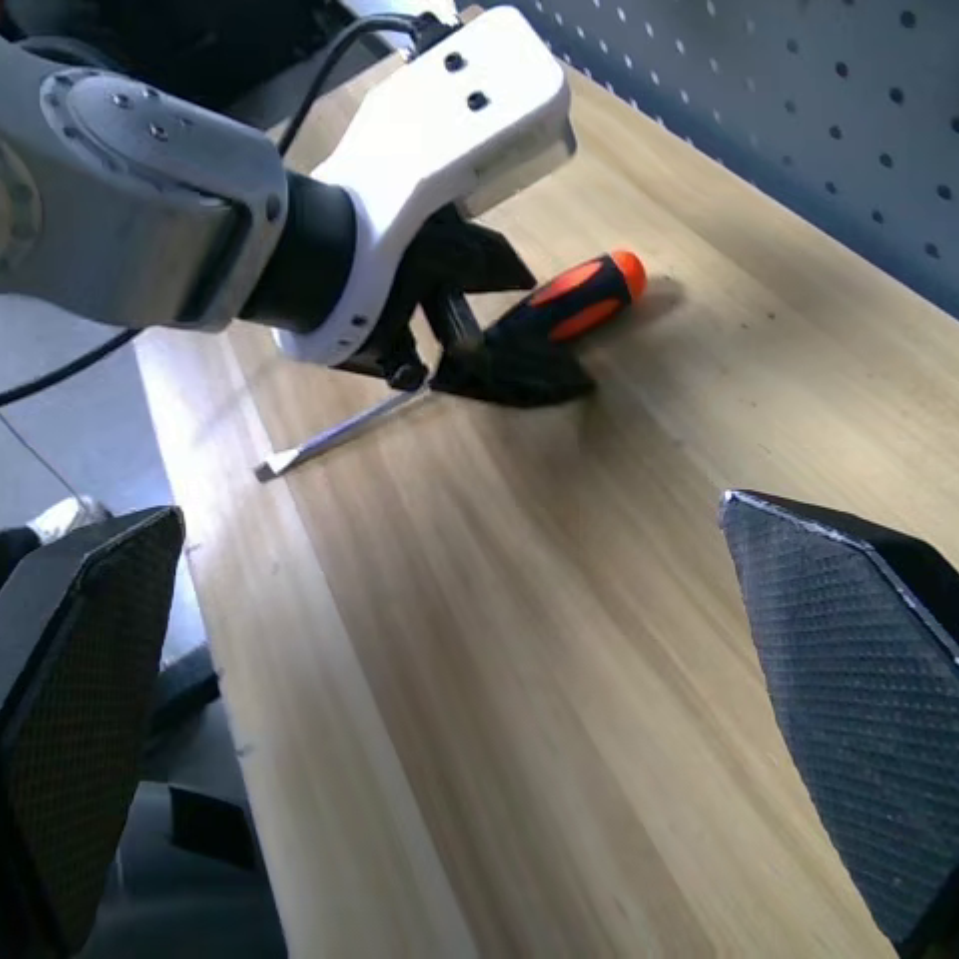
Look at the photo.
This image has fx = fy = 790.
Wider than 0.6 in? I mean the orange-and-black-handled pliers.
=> Yes.
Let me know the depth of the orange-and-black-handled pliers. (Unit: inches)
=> 12.2
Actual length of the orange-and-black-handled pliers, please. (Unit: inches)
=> 2.2
